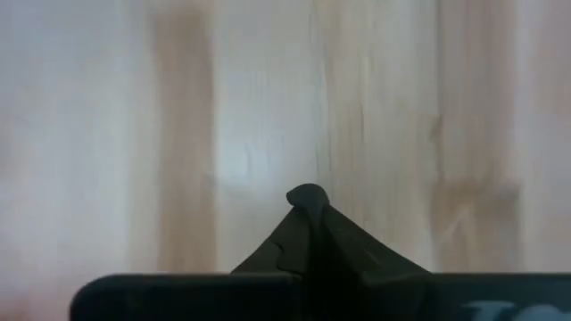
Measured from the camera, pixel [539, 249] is 5 inches away.
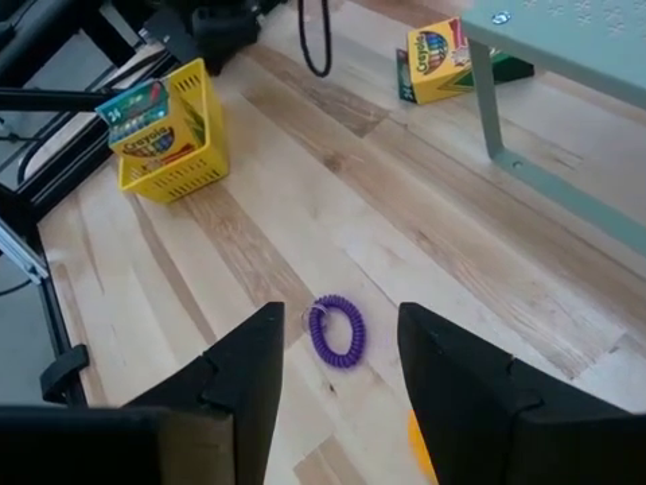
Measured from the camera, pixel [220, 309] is 15 inches away.
